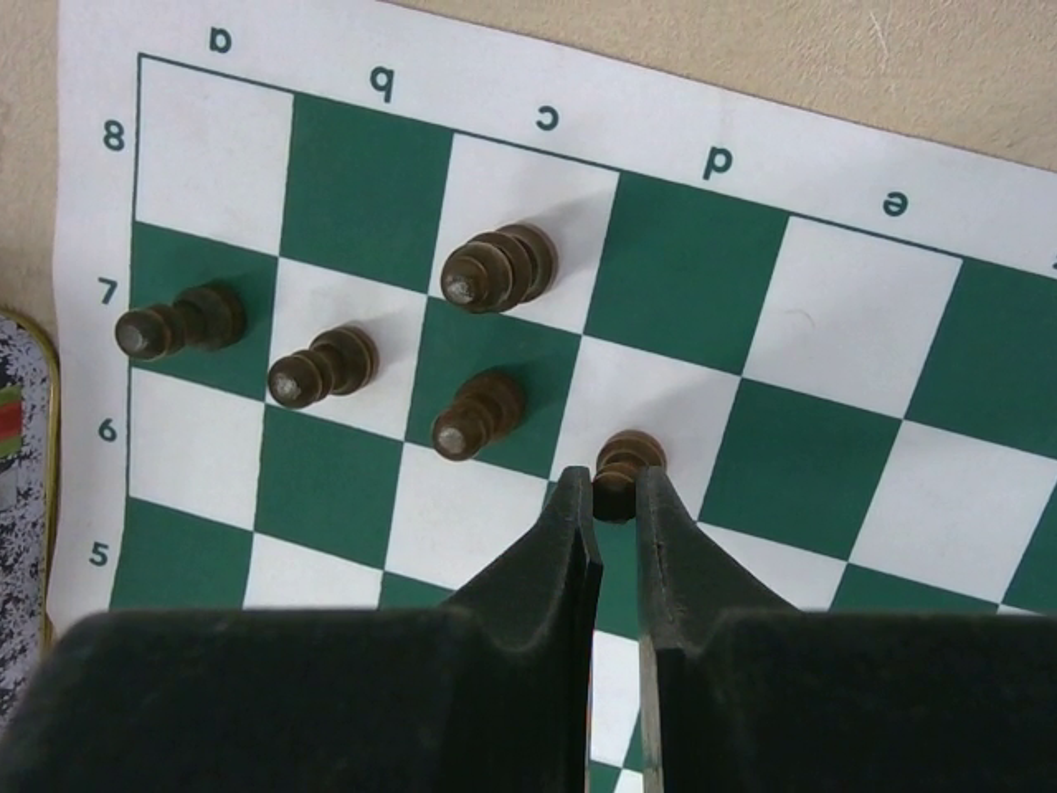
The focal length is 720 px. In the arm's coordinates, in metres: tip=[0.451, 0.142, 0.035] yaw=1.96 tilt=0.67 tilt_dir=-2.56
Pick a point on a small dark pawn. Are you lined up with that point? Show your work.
Small dark pawn: pixel (481, 417)
Where the gripper would land, going straight down: (629, 455)
Offset right in the picture ≈ -0.030 m
Offset up in the picture ≈ 0.012 m
Picture right, in the arm's axes = (cos(yaw), sin(yaw)) = (cos(1.96), sin(1.96)) = (-0.379, 0.925)
Picture up, in the arm's axes = (-sin(yaw), cos(yaw)) = (-0.925, -0.379)
Move = offset right * picture right + offset up * picture up = -0.030 * (-0.379, 0.925) + 0.012 * (-0.925, -0.379) = (0.000, -0.032) m
New position = tip + move = (0.451, 0.142) + (0.000, -0.032) = (0.451, 0.110) m
Distance to move = sqrt(0.000^2 + (-0.032)^2) = 0.032 m
Lined up (within 0.02 m)? 0.032 >= 0.02, so no
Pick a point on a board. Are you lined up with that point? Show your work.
Board: pixel (953, 354)
Where the gripper would land, going straight down: (629, 455)
Offset right in the picture ≈ 0.070 m
Offset up in the picture ≈ 0.024 m
Picture right, in the arm's axes = (cos(yaw), sin(yaw)) = (cos(1.96), sin(1.96)) = (-0.379, 0.925)
Picture up, in the arm's axes = (-sin(yaw), cos(yaw)) = (-0.925, -0.379)
Move = offset right * picture right + offset up * picture up = 0.070 * (-0.379, 0.925) + 0.024 * (-0.925, -0.379) = (-0.049, 0.056) m
New position = tip + move = (0.451, 0.142) + (-0.049, 0.056) = (0.402, 0.198) m
Distance to move = sqrt((-0.049)^2 + 0.056^2) = 0.074 m
Lined up (within 0.02 m)? 0.074 >= 0.02, so no
